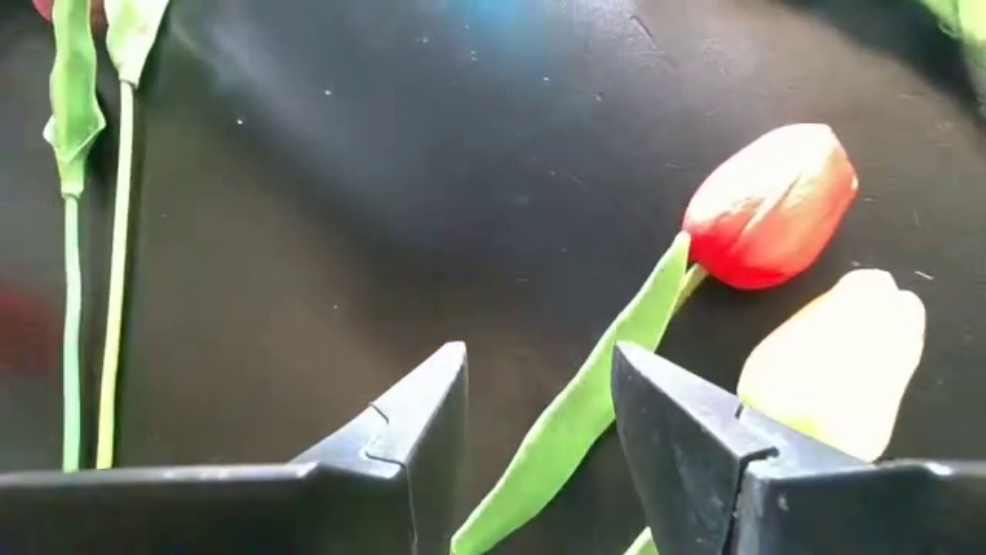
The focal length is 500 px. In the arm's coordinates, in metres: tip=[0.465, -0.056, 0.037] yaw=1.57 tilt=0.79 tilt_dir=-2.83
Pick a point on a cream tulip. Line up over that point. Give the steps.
Cream tulip: pixel (840, 363)
Where the gripper would land: (566, 376)
Error right in the image ≈ 0.059 m
Error up in the image ≈ -0.001 m
Image right, in the arm's axes = (cos(yaw), sin(yaw)) = (cos(1.57), sin(1.57)) = (0.001, 1.000)
Image up, in the arm's axes = (-sin(yaw), cos(yaw)) = (-1.000, 0.001)
Move = error right × image right + error up × image up = 0.059 × (0.001, 1.000) + (-0.001) × (-1.000, 0.001) = (0.001, 0.059) m
Goal = tip + move = (0.465, -0.056) + (0.001, 0.059) = (0.466, 0.003) m
Distance to move = √(0.001² + 0.059²) = 0.059 m
Lined up before the move (within 0.02 m)? 0.059 ≥ 0.02, so no
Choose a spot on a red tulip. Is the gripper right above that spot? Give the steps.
Red tulip: pixel (771, 185)
Where the gripper would land: (566, 376)
Error right in the image ≈ 0.053 m
Error up in the image ≈ 0.041 m
Image right, in the arm's axes = (cos(yaw), sin(yaw)) = (cos(1.57), sin(1.57)) = (0.001, 1.000)
Image up, in the arm's axes = (-sin(yaw), cos(yaw)) = (-1.000, 0.001)
Move = error right × image right + error up × image up = 0.053 × (0.001, 1.000) + 0.041 × (-1.000, 0.001) = (-0.041, 0.053) m
Goal = tip + move = (0.465, -0.056) + (-0.041, 0.053) = (0.424, -0.003) m
Distance to move = √((-0.041)² + 0.053²) = 0.067 m
Lined up (within 0.02 m)? 0.067 ≥ 0.02, so no
